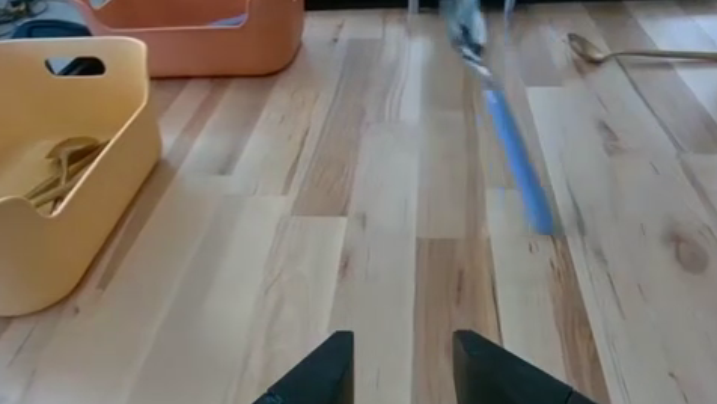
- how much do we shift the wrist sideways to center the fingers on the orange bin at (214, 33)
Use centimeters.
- 14.2cm to the left
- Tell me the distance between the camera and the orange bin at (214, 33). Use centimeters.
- About 42.7cm
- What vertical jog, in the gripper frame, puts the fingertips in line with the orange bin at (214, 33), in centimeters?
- 10.5cm up
